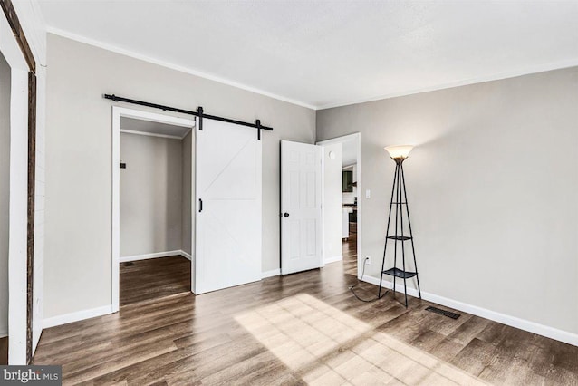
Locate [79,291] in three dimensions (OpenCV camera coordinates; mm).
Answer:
(-2036, 954, 2781)

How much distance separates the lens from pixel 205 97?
3.61 metres

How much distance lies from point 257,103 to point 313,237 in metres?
2.28

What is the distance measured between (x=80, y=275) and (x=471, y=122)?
433 cm

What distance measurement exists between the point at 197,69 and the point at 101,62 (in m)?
0.97

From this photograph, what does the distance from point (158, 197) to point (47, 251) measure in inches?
126

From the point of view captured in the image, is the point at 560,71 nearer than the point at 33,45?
No

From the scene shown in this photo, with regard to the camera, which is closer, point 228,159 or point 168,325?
point 168,325

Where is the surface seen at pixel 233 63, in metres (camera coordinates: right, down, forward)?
(-0.63, -1.46, 3.24)

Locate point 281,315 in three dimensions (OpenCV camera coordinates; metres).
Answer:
(-0.08, 1.26, 2.95)

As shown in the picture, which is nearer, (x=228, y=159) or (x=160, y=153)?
(x=228, y=159)

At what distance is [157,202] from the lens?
575 centimetres

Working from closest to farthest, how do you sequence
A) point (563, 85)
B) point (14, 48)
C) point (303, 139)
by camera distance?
point (14, 48), point (563, 85), point (303, 139)

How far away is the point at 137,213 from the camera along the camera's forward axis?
552 cm

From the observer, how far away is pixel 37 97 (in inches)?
91.9

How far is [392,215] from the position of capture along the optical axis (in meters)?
3.80

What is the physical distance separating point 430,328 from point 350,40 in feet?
9.13

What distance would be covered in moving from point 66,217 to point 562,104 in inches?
185

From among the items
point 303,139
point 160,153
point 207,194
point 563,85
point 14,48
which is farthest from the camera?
point 160,153

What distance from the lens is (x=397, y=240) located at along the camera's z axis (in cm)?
371

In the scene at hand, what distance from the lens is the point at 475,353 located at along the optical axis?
2.29 meters

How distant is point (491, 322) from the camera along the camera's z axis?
2.89m

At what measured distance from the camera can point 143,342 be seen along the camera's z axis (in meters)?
2.42
